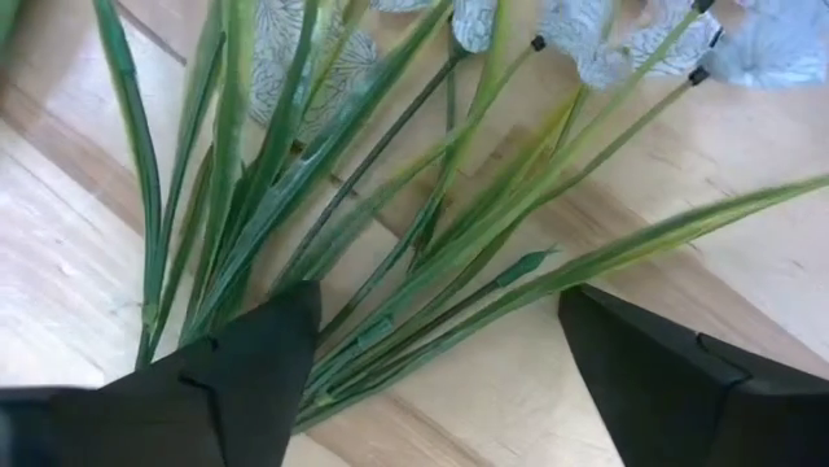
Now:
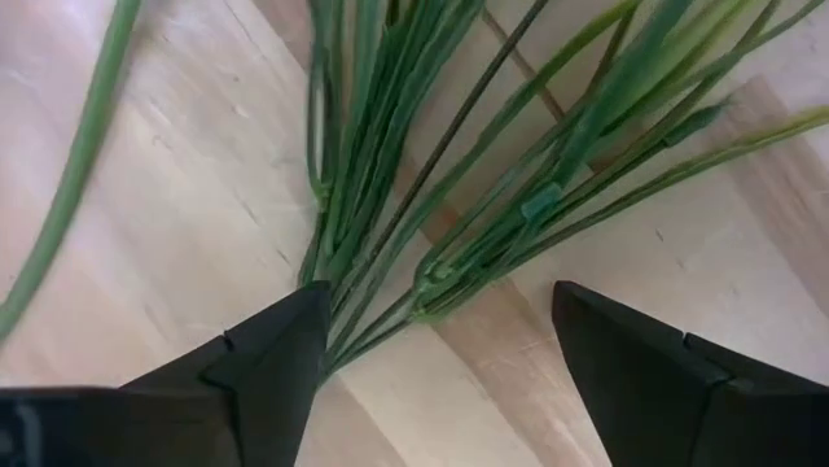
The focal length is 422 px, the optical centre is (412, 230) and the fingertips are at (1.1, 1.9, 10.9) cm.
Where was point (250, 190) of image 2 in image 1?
[90, 341]
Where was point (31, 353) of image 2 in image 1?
out of view
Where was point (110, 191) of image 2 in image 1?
out of view
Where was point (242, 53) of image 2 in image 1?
[59, 216]
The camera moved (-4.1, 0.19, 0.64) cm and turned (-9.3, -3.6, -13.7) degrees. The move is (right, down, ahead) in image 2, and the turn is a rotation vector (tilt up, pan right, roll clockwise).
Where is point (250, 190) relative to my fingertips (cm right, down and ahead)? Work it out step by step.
Same point in image 1: (90, 341)
Lens distortion: small
Corrected for the turn = (90, 341) rotated by (9.3, 3.6, 13.7) degrees = (126, 197)
Parallax in x = 126 - 250 = -124 px
Pixels from centre = 126 - 412 = -286 px
Depth = (focal length × move right - pixels from centre × move ahead) / parallax = (422 × (-4.1) - (-286) × 0.64) / (-124) = (-1730.2 - (-183.04)) / (-124) = -1547.16 / (-124) = 12.5 cm
Right of the camera = (x - centre x) × depth / focal length = (250 - 412) × 12.5 / 422 = -4.8 cm
Down from the camera = (y - centre y) × depth / focal length = (190 - 230) × 12.5 / 422 = -1.2 cm
Offset = (right, down, depth) - fingertips = (-4.8, -1.2, 12.5) - (1.1, 1.9, 10.9) = (-5.9, -3.1, 1.6) cm
Between the fingers? no
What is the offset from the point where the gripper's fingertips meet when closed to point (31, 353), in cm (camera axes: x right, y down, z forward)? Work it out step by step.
Same point in image 1: out of view, so can't triangulate
Depth by eye ≈ 13.9 cm
Right of the camera ≈ -12.7 cm
Down from the camera ≈ 4.1 cm
Offset = (right, down, depth) - fingertips = (-12.7, 4.1, 13.9) - (1.1, 1.9, 10.9) = (-13.8, 2.2, 3.0) cm
Between the fingers? no
